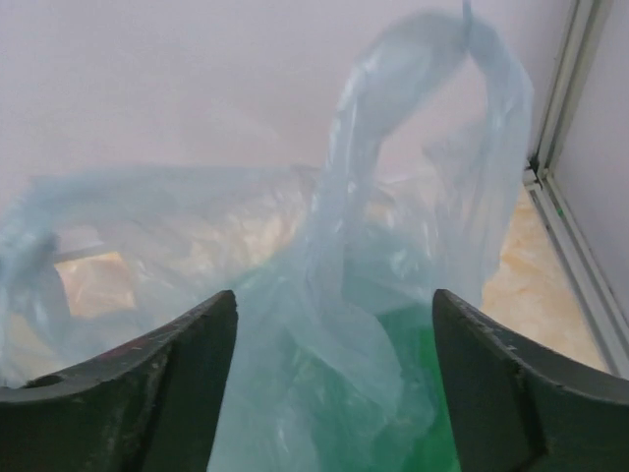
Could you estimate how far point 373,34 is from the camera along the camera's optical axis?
1.667 feet

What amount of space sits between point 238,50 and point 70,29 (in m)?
0.182

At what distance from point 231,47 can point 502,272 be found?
45.8cm

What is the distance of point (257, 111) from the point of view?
23.27 inches

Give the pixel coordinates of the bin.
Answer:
[425, 433]

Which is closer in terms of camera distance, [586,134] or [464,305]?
[464,305]

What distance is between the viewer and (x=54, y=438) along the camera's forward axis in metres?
0.057

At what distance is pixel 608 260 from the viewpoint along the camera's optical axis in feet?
1.798

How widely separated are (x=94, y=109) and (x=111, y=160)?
0.092m

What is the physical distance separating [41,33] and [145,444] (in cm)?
55.8

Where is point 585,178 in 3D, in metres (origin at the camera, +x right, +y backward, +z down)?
(0.384, -0.572, -0.082)

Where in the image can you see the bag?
[390,226]

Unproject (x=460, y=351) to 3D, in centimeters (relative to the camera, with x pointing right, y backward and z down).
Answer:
(4.0, -11.4, 3.2)

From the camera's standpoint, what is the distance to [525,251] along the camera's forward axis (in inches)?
22.89

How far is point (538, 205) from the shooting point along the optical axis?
2.060 feet

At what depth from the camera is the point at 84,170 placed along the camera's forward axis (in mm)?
662

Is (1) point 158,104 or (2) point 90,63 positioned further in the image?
(1) point 158,104

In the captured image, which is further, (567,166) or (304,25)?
(567,166)

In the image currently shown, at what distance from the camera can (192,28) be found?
0.491 meters
